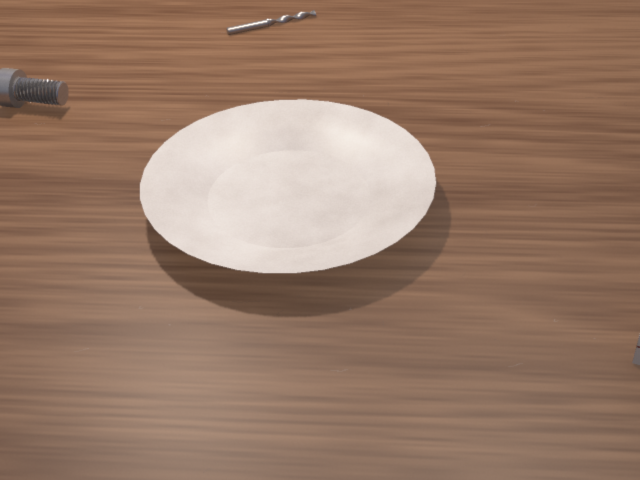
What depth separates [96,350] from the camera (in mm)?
440

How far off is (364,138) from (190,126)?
10.3 centimetres

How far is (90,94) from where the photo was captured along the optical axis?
622 millimetres

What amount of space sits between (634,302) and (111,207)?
0.283m

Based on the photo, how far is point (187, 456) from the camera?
0.391 metres

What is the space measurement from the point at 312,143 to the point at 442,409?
208mm

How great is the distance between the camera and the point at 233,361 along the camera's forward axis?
43.2 centimetres

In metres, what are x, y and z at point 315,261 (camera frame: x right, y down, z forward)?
(-0.002, 0.011, 0.462)

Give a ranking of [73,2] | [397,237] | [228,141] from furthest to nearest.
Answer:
[73,2], [228,141], [397,237]

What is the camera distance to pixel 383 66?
0.642 meters

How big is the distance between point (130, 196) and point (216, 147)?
0.058 m

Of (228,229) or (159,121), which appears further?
(159,121)

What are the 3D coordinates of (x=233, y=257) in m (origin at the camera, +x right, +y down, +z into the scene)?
(-0.043, 0.009, 0.467)

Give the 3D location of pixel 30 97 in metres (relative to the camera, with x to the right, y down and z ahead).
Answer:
(-0.184, -0.091, 0.598)

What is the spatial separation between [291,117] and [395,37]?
146mm

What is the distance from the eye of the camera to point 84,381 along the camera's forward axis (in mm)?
425

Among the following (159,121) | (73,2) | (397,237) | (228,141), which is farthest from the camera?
(73,2)

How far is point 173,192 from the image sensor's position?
51.4 centimetres

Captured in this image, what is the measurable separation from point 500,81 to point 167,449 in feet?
1.153

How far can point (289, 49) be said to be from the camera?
0.664 m

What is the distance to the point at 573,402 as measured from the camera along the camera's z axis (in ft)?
1.342

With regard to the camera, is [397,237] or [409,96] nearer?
[397,237]
